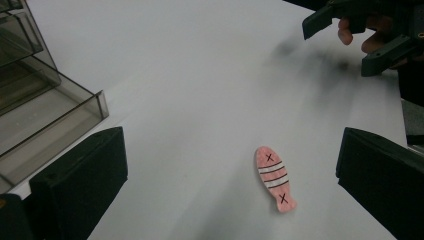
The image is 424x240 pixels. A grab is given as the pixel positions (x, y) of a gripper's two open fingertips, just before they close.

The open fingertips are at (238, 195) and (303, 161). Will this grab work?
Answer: Yes

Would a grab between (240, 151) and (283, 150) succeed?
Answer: No

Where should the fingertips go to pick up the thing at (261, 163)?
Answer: [[244, 177], [297, 178]]

